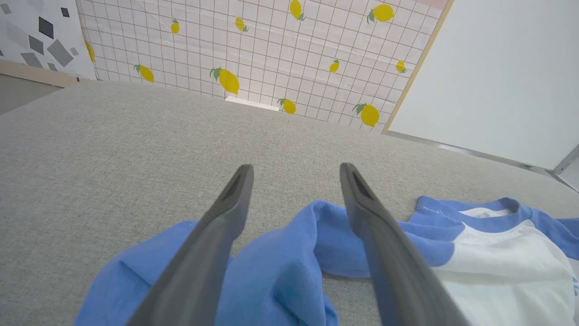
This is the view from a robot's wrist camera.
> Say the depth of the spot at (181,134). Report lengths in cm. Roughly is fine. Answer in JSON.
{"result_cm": 28}
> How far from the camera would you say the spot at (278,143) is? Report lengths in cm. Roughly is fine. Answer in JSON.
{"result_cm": 31}
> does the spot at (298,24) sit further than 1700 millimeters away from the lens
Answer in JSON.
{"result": false}
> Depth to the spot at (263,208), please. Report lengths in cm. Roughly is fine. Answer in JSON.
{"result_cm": 21}
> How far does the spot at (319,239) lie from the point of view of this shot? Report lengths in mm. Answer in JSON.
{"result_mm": 153}
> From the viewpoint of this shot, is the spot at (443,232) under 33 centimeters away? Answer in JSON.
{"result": true}
